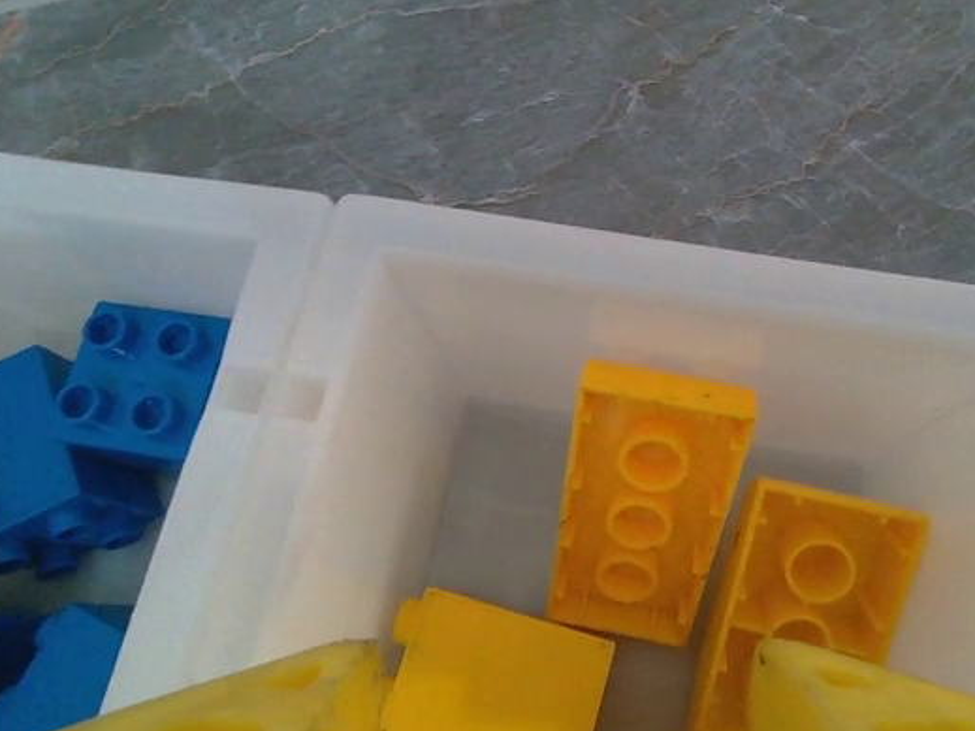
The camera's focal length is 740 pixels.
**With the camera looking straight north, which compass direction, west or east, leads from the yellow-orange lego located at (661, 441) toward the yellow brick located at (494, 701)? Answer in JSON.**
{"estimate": "west"}

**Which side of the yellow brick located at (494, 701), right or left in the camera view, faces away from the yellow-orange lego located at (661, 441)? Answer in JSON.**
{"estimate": "left"}

